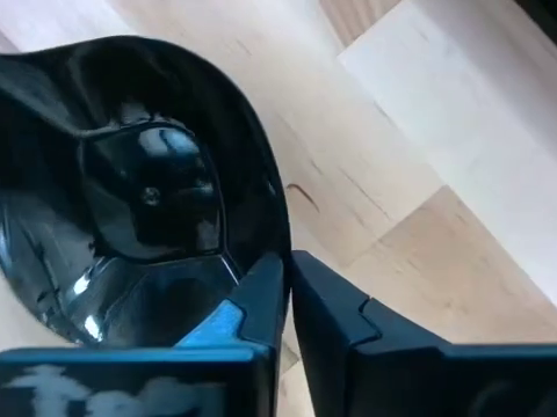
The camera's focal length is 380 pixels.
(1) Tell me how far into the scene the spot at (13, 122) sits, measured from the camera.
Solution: Approx. 120 millimeters
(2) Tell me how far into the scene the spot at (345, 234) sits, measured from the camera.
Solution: Approx. 125 millimeters
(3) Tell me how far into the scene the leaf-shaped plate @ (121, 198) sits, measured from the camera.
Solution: Approx. 121 millimeters
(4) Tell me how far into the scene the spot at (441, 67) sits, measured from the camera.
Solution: Approx. 121 millimeters
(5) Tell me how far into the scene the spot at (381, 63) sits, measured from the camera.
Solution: Approx. 122 millimeters
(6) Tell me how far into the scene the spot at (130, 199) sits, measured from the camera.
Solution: Approx. 121 millimeters
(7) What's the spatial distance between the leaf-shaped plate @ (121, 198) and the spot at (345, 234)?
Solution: Approx. 74 millimeters
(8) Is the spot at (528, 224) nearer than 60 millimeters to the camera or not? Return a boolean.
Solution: False
